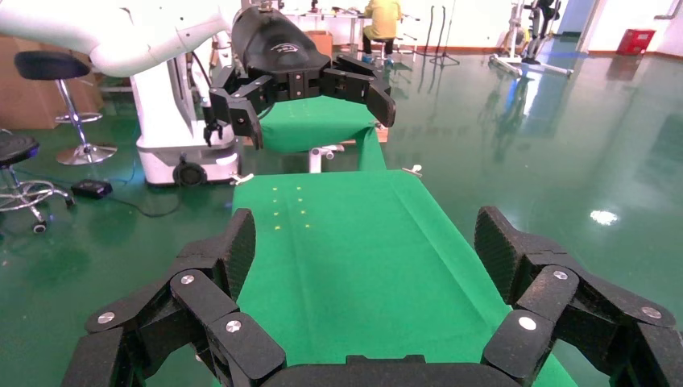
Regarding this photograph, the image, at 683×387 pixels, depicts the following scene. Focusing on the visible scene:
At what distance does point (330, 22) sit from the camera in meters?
4.32

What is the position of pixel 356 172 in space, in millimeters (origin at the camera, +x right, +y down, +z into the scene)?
(38, -75, 1077)

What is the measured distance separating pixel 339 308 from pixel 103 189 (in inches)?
78.03

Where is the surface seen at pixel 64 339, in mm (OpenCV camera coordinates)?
(-1016, 517, 1263)

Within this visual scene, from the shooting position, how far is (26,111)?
9.181ft

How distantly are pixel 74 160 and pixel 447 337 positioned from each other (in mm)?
2777

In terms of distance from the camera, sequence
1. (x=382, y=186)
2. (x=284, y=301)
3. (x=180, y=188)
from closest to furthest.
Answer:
(x=284, y=301) → (x=382, y=186) → (x=180, y=188)

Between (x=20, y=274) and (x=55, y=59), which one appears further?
(x=55, y=59)

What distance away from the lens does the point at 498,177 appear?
229.8 centimetres

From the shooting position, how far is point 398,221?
0.88m

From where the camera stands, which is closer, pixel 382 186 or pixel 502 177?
pixel 382 186

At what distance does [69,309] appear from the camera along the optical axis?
1376mm

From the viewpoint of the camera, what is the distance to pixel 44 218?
1.88 meters

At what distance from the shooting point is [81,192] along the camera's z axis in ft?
6.67

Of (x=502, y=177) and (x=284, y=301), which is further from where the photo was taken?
(x=502, y=177)

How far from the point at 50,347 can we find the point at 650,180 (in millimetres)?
3303

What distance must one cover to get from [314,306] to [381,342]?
0.459ft

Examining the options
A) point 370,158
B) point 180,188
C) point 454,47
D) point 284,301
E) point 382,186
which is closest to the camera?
point 284,301

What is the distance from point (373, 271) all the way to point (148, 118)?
5.794 ft

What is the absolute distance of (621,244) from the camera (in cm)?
176.6

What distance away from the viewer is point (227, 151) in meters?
2.15

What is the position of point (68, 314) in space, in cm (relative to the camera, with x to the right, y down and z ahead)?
(-107.6, 45.8, 135.6)

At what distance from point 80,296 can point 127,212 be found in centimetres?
59.1
